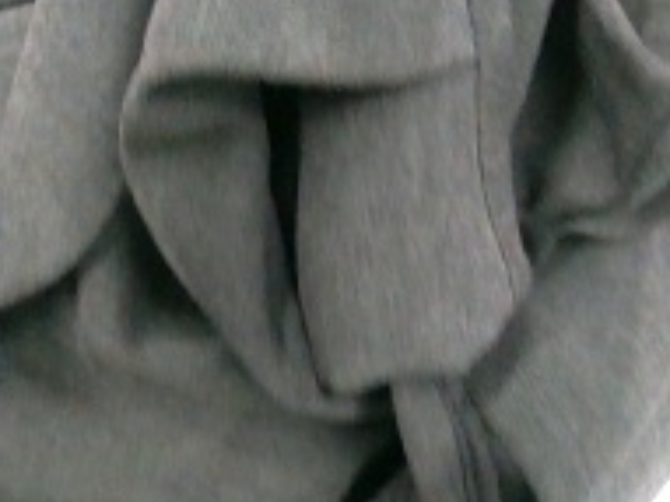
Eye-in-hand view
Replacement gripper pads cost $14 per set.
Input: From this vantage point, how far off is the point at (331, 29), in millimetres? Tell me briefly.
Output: Maybe 97 millimeters.
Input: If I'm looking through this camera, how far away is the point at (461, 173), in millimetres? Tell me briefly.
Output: Roughly 112 millimeters from the viewpoint.
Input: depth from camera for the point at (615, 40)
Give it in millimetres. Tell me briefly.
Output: Somewhere near 125 millimeters.
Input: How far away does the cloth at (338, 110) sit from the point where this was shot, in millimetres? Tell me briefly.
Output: The cloth at (338, 110) sits about 107 millimeters away.
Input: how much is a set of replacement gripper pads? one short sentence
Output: A set costs $14.
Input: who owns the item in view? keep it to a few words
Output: can't tell from the photo
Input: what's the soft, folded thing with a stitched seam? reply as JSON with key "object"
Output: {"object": "cloth"}
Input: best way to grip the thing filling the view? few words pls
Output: pinch a raised fold gently
